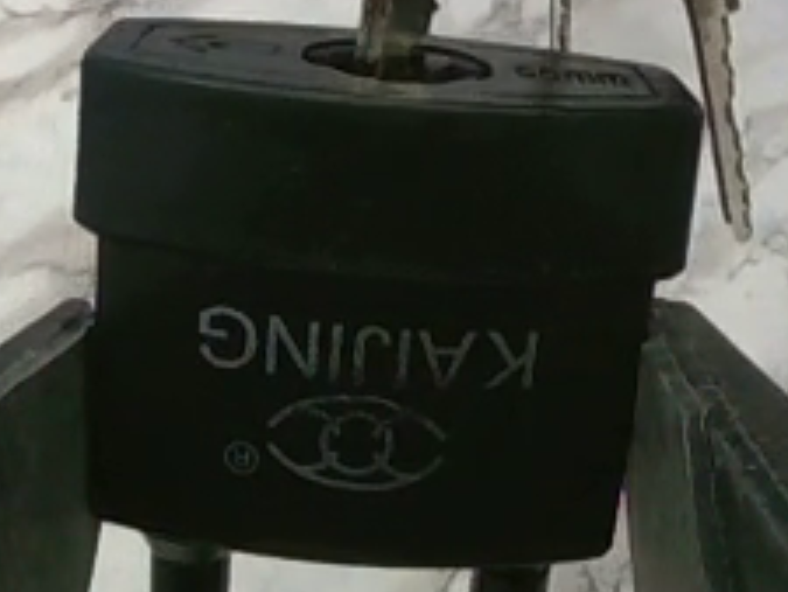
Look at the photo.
**Question:** Let's figure out how wide the black padlock at <376, 292> is. Roughly is fine.
**Answer:** 0.05m.

**Question:** Depth of the black padlock at <376, 292> from the viewer? Roughly is fine.
**Answer:** 0.12m.

